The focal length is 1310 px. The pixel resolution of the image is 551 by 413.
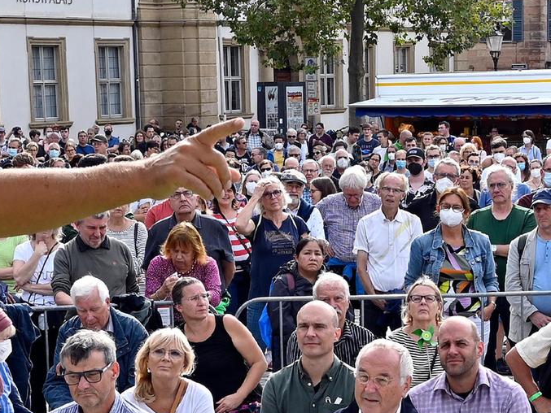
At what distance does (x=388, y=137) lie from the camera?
28.0 meters

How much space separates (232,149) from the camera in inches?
979

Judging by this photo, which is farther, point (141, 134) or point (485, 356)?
point (141, 134)

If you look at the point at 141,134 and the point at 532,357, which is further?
the point at 141,134

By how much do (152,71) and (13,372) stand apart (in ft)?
96.1

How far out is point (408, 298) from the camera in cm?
831

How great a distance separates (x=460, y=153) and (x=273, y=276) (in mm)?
8127

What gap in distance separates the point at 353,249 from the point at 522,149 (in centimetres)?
1085

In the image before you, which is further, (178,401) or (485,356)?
(485,356)

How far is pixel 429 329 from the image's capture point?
26.9ft

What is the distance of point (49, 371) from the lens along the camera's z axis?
7.93 meters

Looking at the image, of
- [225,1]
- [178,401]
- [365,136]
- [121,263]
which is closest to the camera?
[178,401]

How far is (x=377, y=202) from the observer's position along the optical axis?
12.0 meters

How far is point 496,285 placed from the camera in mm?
10035

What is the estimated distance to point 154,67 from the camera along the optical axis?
3729 cm

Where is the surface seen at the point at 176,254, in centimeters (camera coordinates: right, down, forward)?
(-74, 36, 969)

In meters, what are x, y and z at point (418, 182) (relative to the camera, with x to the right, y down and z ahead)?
(1.57, -0.26, 14.44)

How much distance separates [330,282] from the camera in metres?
8.18

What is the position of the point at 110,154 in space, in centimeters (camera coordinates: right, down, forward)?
(-261, -82, 2058)

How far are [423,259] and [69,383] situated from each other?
4.55 m

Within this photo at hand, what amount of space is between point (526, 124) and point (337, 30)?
22.8ft

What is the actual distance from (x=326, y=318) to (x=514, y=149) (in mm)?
13790

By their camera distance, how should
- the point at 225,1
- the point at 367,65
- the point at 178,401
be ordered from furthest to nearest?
the point at 367,65 → the point at 225,1 → the point at 178,401
